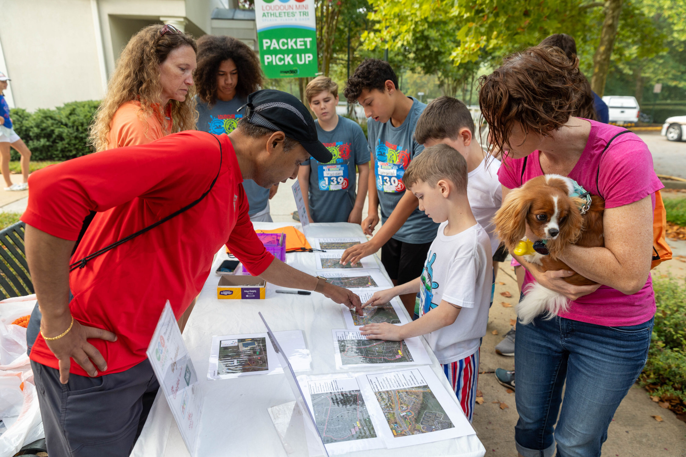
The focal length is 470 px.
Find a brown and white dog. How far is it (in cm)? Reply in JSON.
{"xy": [552, 228], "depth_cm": 115.0}
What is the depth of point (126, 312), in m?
0.997
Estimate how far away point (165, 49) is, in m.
1.707
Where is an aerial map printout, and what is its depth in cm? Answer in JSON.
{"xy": [414, 408], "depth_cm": 113.1}
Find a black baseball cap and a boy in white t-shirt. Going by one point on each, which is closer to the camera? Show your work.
Black baseball cap: at (285, 119), depth ≈ 114.9 cm
Boy in white t-shirt: at (446, 273), depth ≈ 142.2 cm
Depths: 114.9 < 142.2
Closer to the camera: black baseball cap
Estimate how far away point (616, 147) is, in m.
1.096
